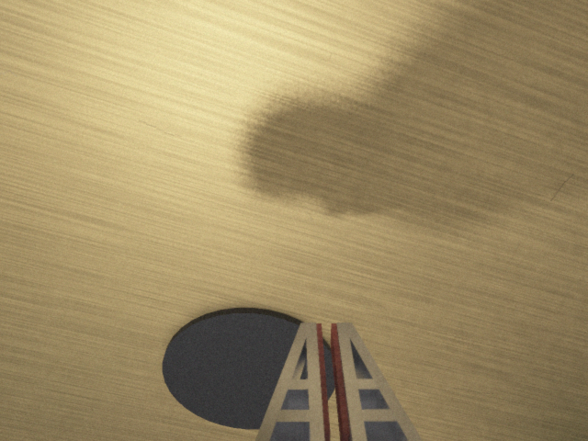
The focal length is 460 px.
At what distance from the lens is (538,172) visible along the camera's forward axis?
0.617 feet

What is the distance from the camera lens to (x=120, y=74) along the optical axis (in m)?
0.169

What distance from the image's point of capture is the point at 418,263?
0.214 metres

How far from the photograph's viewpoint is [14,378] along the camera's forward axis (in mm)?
262

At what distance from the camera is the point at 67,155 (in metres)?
0.187

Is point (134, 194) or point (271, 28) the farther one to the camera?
point (134, 194)

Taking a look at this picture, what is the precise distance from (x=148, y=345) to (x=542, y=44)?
0.228 meters

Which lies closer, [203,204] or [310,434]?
[310,434]

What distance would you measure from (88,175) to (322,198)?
0.099 meters

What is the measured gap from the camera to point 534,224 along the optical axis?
0.661 ft

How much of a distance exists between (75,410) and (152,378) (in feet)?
0.196

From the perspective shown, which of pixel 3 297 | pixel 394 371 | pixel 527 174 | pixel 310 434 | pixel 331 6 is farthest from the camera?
pixel 394 371

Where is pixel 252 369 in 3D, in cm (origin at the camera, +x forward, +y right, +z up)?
(24.9, -2.3, -8.2)

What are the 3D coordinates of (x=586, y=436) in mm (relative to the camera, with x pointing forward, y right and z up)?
(284, 183, -135)

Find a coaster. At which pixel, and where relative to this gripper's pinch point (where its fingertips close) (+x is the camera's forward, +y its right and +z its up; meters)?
(232,364), offset (0.101, -0.043, -0.042)

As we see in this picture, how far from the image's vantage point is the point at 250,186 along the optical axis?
0.193 metres

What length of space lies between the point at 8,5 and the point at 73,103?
1.45 inches

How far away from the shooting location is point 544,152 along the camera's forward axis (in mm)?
183
